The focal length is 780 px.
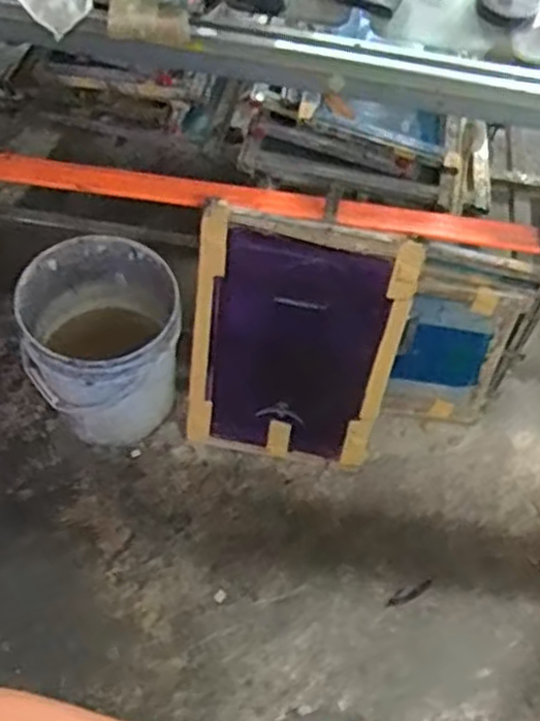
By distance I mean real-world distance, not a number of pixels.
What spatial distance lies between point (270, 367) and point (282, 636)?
514mm

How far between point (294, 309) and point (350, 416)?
27.1 cm

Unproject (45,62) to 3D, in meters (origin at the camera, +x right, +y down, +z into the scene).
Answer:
(-0.418, -0.557, 1.502)

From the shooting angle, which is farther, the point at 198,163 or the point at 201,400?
the point at 198,163

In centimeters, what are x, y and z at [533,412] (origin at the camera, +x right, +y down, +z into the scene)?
(60.8, 12.0, 176.1)

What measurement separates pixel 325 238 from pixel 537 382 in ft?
2.548

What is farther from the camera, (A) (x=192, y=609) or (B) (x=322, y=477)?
(B) (x=322, y=477)

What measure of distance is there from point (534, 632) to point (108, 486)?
2.938 ft

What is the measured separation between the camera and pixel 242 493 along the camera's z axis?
1.593 meters

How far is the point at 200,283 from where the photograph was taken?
1.392m

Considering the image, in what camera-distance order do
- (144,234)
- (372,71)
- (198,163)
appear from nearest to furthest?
(372,71)
(144,234)
(198,163)

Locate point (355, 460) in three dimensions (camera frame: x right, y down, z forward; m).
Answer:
(0.181, 0.210, 1.620)

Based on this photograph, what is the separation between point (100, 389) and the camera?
1.394 m

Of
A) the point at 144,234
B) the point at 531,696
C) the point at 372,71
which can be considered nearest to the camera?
the point at 372,71

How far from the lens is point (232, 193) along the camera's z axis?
1309mm

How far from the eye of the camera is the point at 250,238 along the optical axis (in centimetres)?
132.1

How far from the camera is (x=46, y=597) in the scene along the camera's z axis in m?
1.442

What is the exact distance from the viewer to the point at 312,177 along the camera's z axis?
5.641 feet

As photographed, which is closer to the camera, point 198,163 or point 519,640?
point 519,640

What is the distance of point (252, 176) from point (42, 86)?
1.477ft

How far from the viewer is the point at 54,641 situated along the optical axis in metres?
1.404

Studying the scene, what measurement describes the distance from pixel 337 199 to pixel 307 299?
0.187 meters

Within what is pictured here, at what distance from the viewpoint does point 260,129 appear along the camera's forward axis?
168.7 cm
